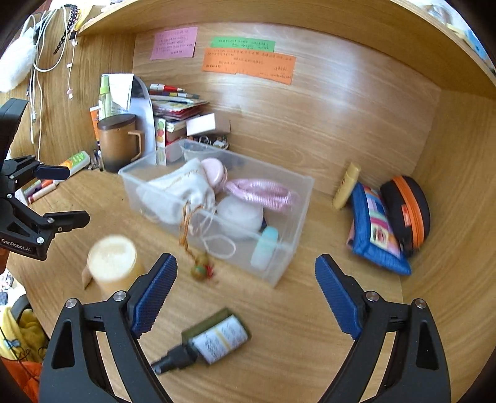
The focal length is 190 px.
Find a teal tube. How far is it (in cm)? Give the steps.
Location: (265, 248)
Edge pixels: (256, 244), (274, 252)
Size in the image = sqrt((274 - 256)^2 + (252 - 244)^2) = 20 px
Actual size: about 1.9 cm
Distance from the camera = focal length * actual size / size in the image = 190 * 1.9 / 20 = 18.1 cm
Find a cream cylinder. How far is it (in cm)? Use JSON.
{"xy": [112, 263], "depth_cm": 13.5}
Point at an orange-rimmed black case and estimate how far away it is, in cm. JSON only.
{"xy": [409, 211], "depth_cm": 21.4}
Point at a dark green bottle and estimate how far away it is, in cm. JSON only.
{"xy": [214, 341], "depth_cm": 12.8}
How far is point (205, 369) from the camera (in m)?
0.131
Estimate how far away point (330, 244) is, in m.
0.292
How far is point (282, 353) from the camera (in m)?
0.154
